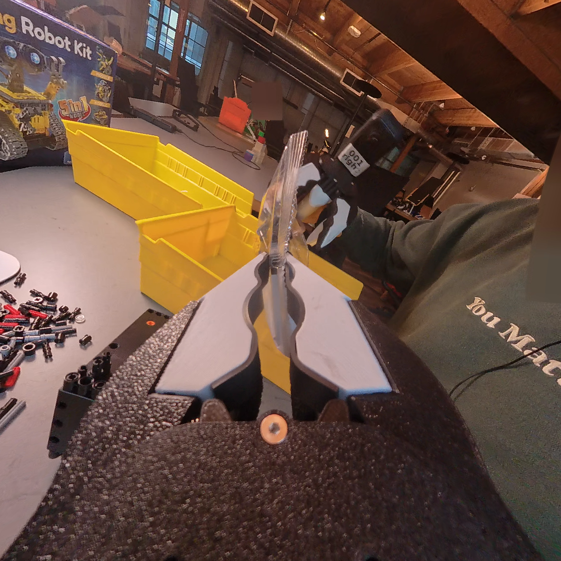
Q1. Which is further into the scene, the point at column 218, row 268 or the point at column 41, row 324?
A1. point at column 218, row 268

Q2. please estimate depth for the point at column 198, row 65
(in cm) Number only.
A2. 488.0

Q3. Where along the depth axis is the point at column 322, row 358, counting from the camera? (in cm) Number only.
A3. 7.3

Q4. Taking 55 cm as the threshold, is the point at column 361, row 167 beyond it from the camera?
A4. no

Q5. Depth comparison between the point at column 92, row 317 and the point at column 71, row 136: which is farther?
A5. point at column 71, row 136

